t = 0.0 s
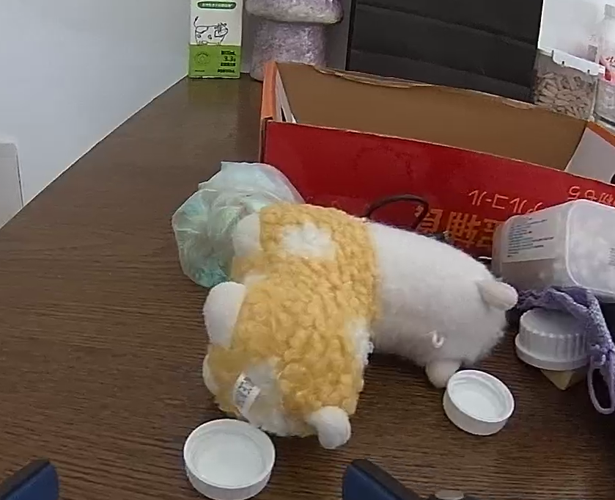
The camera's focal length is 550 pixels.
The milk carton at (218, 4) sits 72 centimeters from the camera.
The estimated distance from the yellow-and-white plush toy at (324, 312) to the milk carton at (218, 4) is 66 centimeters.
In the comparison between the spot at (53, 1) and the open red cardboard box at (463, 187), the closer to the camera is the open red cardboard box at (463, 187).
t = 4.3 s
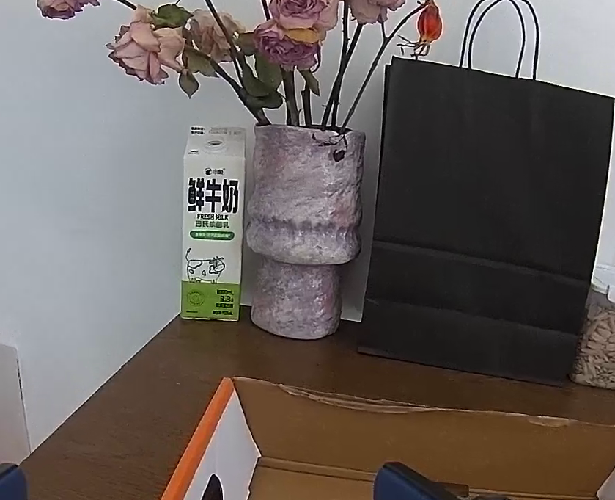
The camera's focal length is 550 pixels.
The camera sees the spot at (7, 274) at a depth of 84 centimeters.
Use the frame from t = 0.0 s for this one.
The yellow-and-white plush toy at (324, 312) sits 18 centimeters from the camera.
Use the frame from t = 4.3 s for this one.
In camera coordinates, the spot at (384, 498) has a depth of 13 centimeters.
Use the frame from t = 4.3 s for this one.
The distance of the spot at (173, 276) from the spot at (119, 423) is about 37 centimeters.
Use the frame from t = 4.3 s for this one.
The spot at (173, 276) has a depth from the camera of 79 centimeters.
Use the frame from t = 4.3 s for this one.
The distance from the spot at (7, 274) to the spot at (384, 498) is 89 centimeters.
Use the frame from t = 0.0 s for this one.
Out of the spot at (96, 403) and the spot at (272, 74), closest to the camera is the spot at (96, 403).
